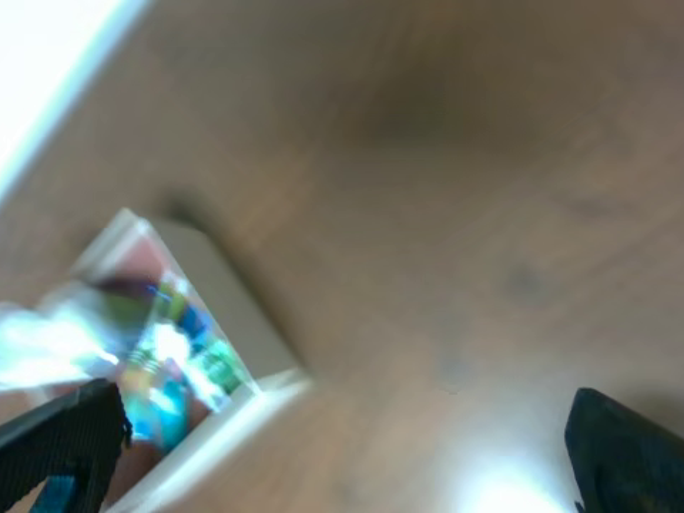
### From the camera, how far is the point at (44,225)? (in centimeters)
56.2 centimeters

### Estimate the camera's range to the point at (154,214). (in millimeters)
502 millimeters

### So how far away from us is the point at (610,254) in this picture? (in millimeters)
347 millimeters

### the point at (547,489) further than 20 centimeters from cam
yes

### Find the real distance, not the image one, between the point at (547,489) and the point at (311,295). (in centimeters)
24.4 centimeters

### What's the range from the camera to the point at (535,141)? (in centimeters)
37.4 centimeters

